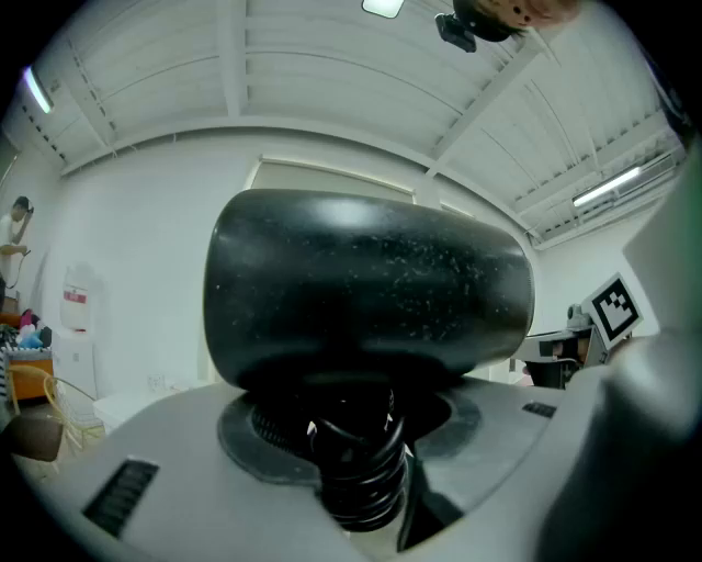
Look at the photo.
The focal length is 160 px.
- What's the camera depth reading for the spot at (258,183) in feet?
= 3.9
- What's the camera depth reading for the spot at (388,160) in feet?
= 4.9
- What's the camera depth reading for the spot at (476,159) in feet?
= 4.5
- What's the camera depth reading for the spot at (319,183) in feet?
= 4.5
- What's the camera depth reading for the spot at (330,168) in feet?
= 4.6
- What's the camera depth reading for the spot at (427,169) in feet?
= 5.3
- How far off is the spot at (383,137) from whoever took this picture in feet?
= 4.1
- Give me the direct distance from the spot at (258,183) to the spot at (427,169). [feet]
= 5.9
